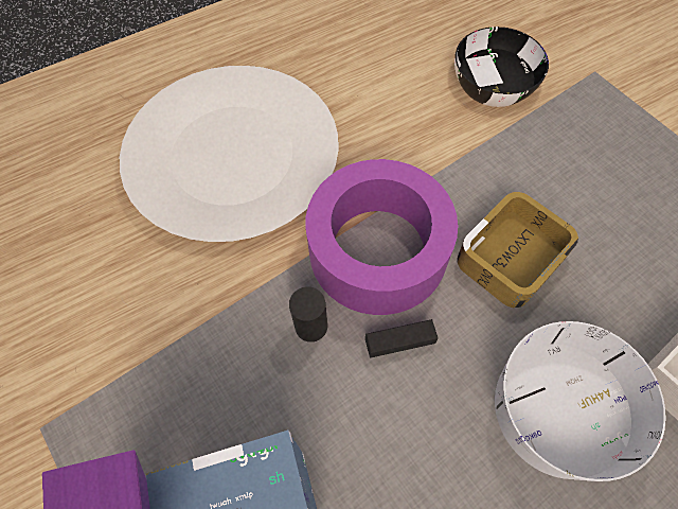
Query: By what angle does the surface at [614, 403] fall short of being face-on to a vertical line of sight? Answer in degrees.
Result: 0°.
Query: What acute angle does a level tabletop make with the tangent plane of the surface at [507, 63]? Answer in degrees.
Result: 0°.
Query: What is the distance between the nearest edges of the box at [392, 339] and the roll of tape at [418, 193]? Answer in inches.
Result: 0.6 in.
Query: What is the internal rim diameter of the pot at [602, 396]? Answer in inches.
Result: 3.9 in.
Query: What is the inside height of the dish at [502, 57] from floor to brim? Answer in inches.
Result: 0.8 in.
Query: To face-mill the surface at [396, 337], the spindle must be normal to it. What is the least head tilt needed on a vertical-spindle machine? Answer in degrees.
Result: 0°.
